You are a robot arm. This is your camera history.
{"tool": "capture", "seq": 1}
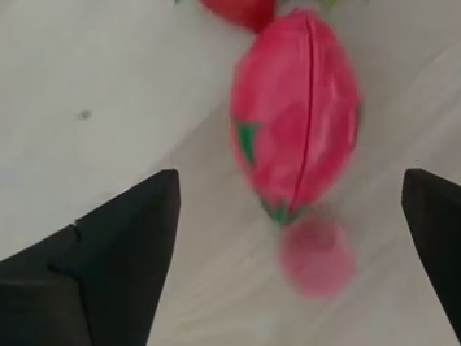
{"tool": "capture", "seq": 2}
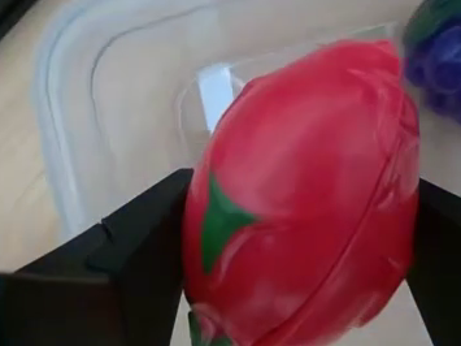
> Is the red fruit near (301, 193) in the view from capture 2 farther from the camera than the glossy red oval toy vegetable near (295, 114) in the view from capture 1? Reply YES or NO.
NO
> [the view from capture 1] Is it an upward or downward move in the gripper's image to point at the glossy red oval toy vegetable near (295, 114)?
up
